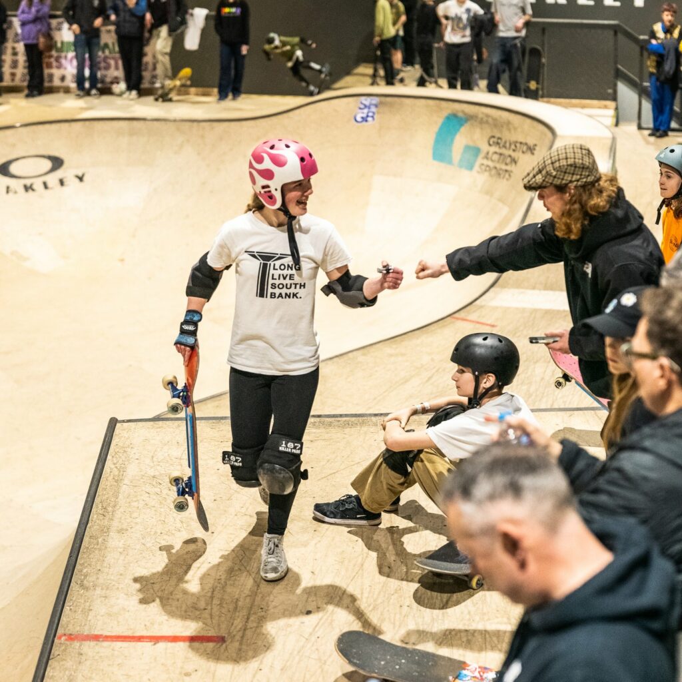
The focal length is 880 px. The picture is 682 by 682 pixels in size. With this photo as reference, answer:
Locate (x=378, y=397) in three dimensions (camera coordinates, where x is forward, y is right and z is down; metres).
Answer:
(6.97, 0.30, 0.45)

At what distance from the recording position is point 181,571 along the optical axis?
15.4 feet

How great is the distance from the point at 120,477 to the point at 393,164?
835 centimetres

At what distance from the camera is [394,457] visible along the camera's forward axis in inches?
176

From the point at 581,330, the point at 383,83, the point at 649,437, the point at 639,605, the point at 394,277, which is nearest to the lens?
the point at 639,605

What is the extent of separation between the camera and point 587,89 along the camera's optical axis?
1577cm

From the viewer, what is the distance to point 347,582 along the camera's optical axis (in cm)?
454

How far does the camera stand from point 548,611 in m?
1.71

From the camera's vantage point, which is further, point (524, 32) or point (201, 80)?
point (201, 80)

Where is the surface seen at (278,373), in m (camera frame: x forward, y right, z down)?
(4.55, -0.33, 0.17)

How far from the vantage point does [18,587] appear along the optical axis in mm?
5609

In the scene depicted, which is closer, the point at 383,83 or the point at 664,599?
the point at 664,599

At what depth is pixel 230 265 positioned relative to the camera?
4707mm

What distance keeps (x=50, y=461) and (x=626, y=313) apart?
5.73m

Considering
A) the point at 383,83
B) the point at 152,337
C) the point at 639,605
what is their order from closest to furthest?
the point at 639,605 → the point at 152,337 → the point at 383,83

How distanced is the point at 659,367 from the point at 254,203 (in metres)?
2.80

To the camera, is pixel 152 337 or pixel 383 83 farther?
pixel 383 83

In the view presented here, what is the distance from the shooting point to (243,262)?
14.8 ft

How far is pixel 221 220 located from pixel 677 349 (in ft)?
35.5

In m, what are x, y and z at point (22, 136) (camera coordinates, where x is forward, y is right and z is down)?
(13.38, -4.84, -3.11)

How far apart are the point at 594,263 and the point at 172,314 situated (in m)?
7.01

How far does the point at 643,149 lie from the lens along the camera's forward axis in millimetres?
12570

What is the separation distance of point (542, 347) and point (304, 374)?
11.9ft
